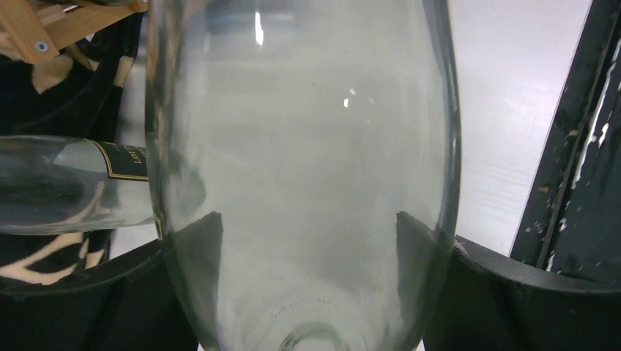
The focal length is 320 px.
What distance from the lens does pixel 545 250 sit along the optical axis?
24.6 cm

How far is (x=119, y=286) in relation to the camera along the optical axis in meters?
0.070

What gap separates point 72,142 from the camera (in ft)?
0.835

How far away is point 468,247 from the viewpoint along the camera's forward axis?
9.7 centimetres

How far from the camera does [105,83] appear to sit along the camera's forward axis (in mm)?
373

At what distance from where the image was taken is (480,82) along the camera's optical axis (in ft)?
0.873

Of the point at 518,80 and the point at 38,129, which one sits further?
the point at 38,129

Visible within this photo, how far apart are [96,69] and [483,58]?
43.1 centimetres

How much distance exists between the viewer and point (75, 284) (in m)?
0.068

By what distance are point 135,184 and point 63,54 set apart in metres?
0.227

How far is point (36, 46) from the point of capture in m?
0.229

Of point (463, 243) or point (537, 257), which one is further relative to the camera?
point (537, 257)

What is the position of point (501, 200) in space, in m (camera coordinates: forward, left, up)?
(0.257, -0.152, -0.020)

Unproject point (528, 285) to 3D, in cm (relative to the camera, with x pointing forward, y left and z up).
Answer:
(6.4, -4.3, -2.2)

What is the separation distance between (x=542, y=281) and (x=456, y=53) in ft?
0.836

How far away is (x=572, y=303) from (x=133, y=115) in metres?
0.461

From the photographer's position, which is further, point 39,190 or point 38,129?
point 38,129

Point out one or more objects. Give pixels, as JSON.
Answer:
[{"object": "bottle", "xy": [307, 131]}]
